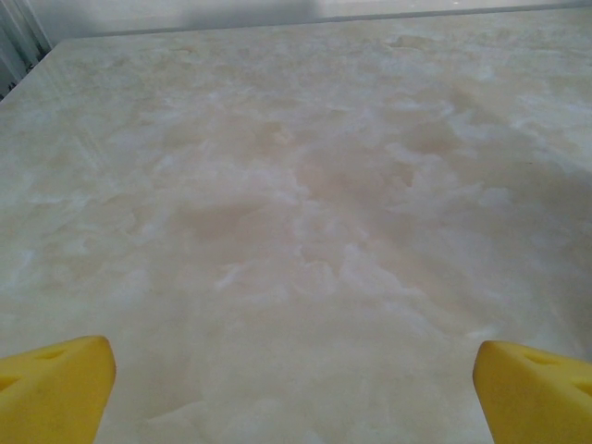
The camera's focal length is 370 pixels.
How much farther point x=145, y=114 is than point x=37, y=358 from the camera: two hundred nine millimetres.
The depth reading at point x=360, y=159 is two hundred thirty-three millimetres.
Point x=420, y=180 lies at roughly two hundred sixteen millimetres from the camera.
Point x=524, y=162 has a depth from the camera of two hundred twenty-one millimetres.
